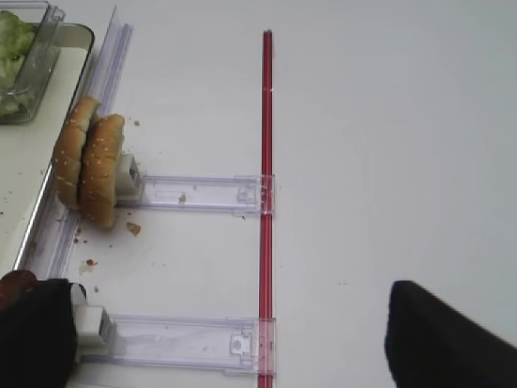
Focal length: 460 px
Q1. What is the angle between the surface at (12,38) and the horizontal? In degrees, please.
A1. 39

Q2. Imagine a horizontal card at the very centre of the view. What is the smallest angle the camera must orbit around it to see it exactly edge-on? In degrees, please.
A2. 56

